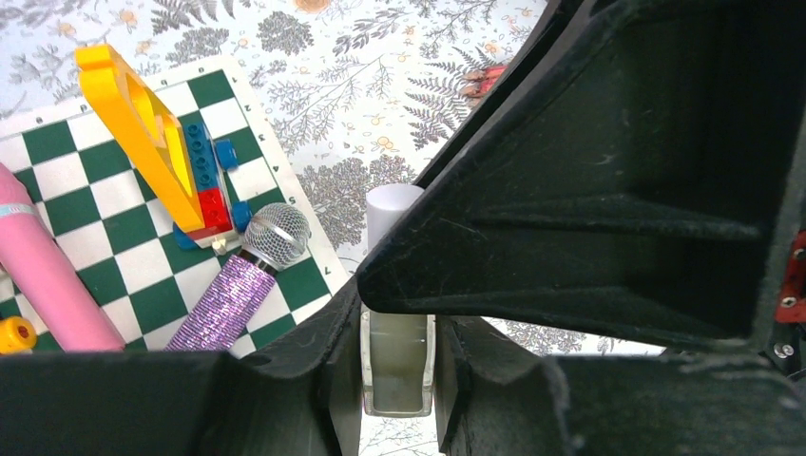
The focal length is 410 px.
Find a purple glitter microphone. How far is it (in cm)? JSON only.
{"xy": [238, 285], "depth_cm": 30.8}
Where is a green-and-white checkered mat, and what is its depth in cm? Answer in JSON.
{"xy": [67, 180], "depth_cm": 35.9}
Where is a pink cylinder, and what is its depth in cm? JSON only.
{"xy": [43, 275], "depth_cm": 30.3}
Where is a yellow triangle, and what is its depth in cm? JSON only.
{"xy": [143, 133], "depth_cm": 23.1}
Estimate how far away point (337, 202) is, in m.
0.387
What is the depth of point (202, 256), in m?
0.352
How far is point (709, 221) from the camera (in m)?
0.068
